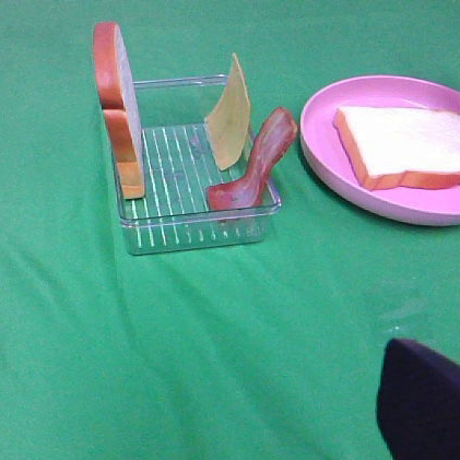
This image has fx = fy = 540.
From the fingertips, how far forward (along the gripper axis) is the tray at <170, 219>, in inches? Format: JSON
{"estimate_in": 12.3}
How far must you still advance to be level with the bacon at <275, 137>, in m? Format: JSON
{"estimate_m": 0.347}
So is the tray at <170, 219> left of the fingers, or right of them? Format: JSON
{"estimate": "right"}
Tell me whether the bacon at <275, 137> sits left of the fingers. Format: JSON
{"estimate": false}
